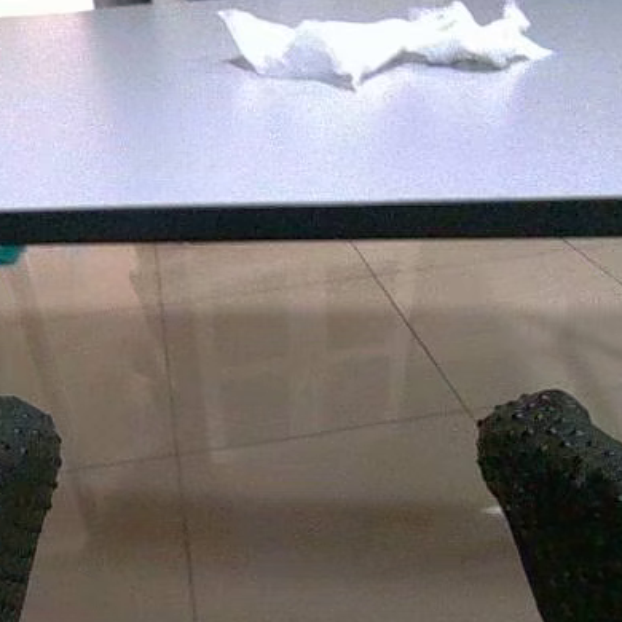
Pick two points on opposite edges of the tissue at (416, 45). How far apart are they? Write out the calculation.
Real size ~ 19.7 cm
Endpoints: (240, 53), (533, 40)
Size in pixels = sqrt((533 - 240)**2 + (53 - 40)**2) = 293 px
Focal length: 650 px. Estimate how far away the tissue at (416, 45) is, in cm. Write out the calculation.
Depth = focal length * real size / size in pixels = 650 * 19.7 / 293 = 43.7 cm
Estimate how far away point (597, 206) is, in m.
0.256
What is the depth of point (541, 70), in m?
0.397
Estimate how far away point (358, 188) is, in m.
0.277
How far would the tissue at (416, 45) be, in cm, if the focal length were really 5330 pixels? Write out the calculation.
Depth = focal length * real size / size in pixels = 5330 * 19.7 / 293 = 358.4 cm
